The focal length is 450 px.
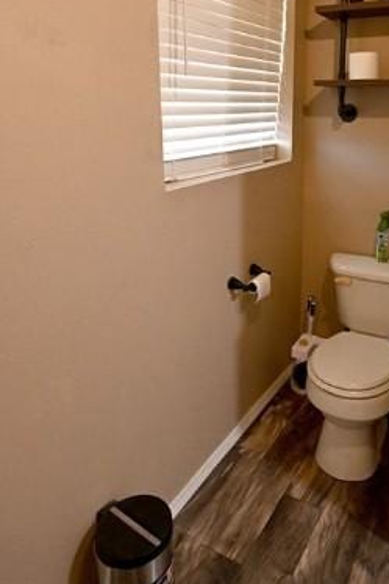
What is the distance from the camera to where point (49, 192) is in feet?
3.46

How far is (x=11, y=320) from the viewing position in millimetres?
1072

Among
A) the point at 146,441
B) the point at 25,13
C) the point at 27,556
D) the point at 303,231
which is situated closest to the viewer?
the point at 25,13

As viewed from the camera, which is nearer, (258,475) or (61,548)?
(61,548)

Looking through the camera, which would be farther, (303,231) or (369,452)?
(303,231)

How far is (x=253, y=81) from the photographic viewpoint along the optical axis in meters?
1.68

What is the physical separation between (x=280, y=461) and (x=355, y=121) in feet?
4.92

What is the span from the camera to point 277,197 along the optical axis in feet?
6.32

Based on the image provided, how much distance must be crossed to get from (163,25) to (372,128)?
109 centimetres

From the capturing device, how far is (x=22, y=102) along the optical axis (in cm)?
95

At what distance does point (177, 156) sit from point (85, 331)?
1.92 feet

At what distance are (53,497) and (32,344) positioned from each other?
41cm

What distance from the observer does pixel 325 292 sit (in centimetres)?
229

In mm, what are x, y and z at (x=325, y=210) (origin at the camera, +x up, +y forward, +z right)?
(417, 2119, 657)

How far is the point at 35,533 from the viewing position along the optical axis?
1277mm

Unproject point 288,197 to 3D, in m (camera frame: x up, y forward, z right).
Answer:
(0.45, 2.02, 0.44)

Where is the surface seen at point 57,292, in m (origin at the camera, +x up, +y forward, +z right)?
(0.02, 1.14, -0.31)

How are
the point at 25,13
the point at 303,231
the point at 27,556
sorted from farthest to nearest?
the point at 303,231
the point at 27,556
the point at 25,13

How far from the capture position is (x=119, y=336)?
1.34 m

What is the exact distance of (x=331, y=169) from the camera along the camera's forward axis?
2.02 m

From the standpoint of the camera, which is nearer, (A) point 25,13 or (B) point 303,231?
(A) point 25,13

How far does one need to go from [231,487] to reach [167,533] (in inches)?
22.1

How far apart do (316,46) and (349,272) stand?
1078 millimetres
